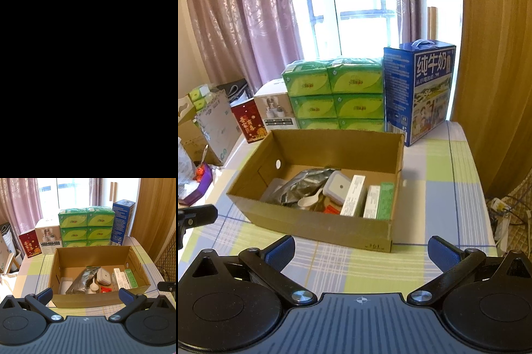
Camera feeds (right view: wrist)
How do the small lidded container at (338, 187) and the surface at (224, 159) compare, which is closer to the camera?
small lidded container at (338, 187)
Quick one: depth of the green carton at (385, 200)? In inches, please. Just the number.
15.6
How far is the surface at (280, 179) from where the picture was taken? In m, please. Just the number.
0.511
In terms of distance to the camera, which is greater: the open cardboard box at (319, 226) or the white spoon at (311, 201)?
white spoon
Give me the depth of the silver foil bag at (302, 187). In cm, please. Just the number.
43.9
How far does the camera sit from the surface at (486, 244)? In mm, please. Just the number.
351
